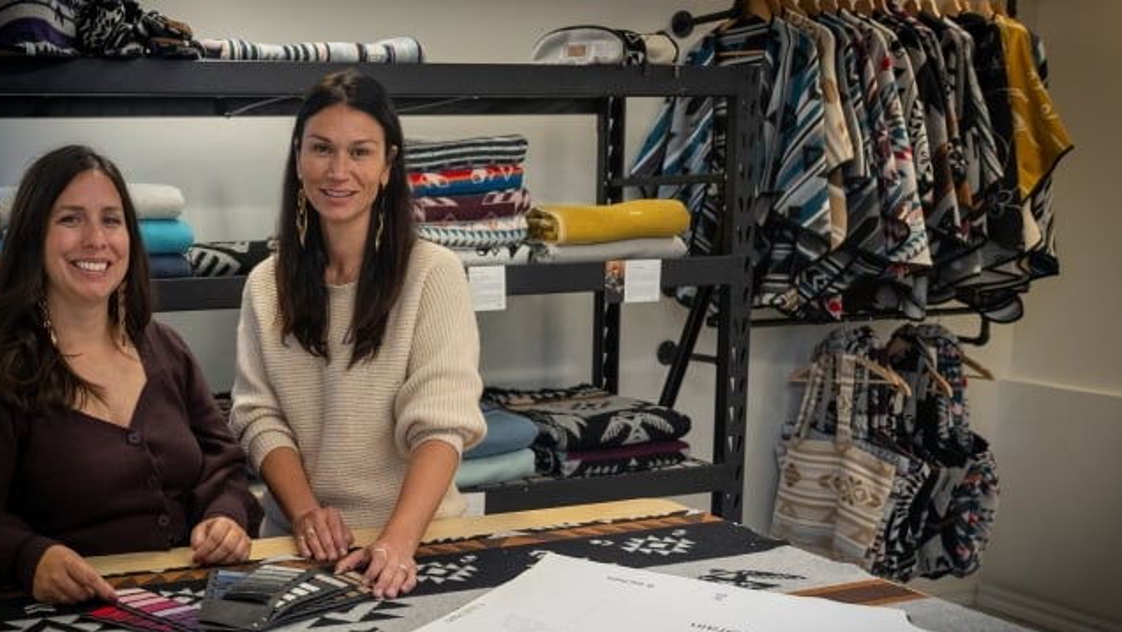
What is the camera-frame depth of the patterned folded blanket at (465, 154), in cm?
237.9
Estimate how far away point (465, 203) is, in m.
2.363
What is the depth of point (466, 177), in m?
2.369
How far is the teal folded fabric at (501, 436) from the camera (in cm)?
239.3
